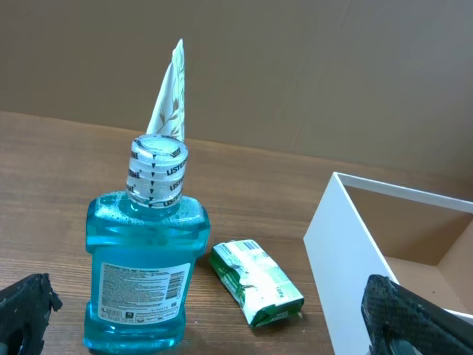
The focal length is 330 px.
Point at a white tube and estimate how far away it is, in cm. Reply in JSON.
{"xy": [170, 95], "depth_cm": 25.6}
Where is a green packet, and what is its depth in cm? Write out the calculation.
Location: (257, 281)
Endpoints: (231, 241), (281, 319)
Size in the image = √((281 - 231)² + (319 - 241)²) = 93 px
Physical size ≈ 8.8 cm
Distance from the camera = focal length × physical size / size in the image = 330 × 8.8 / 93 = 31.2 cm
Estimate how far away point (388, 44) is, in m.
0.56
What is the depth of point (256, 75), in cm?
57.3
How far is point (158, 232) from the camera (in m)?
0.19
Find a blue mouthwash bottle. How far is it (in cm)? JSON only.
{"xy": [138, 270], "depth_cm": 19.7}
